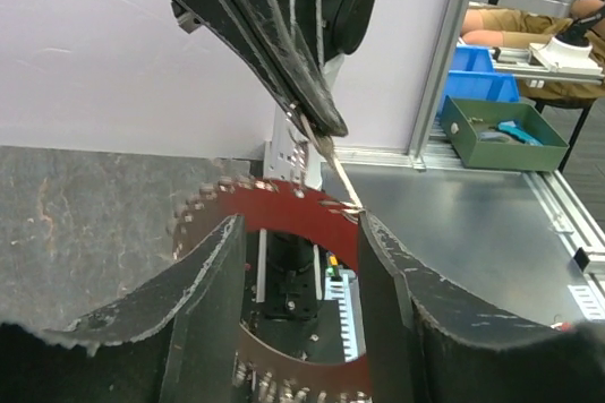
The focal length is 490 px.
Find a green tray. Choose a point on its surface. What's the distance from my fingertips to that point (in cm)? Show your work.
Where the fingertips would meet: pixel (301, 224), depth ≈ 14.9 cm
Green tray: pixel (540, 159), depth ≈ 95.6 cm
Forward = object depth - fingertip depth = 95.6 - 14.9 = 80.7 cm
Right of the fingertips ≈ 46.1 cm
Down from the fingertips ≈ -2.6 cm
Total distance = √(forward² + right² + down²) = √(80.7² + 46.1² + (-2.6)²) = 93.0 cm
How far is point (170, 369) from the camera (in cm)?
6.4
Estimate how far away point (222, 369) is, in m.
0.101
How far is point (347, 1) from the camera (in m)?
0.457
